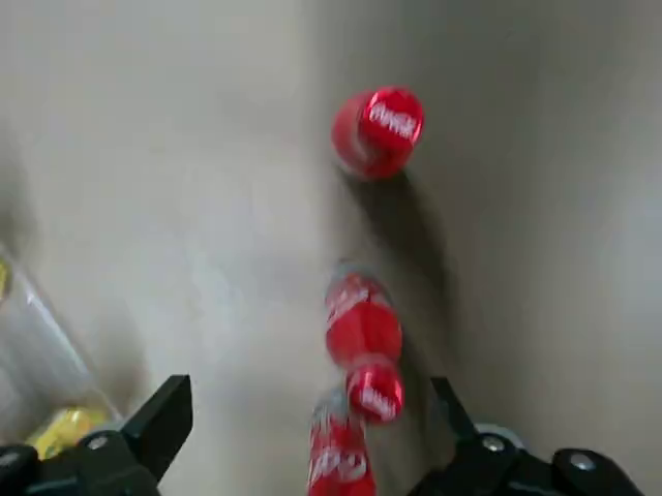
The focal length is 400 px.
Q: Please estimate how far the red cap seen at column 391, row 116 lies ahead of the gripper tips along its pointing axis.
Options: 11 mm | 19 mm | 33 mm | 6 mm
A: 33 mm
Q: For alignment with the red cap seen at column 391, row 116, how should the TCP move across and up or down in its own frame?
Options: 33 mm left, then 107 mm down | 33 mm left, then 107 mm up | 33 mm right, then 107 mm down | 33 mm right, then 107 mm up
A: 33 mm right, then 107 mm up
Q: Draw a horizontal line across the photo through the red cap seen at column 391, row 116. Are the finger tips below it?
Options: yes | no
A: yes
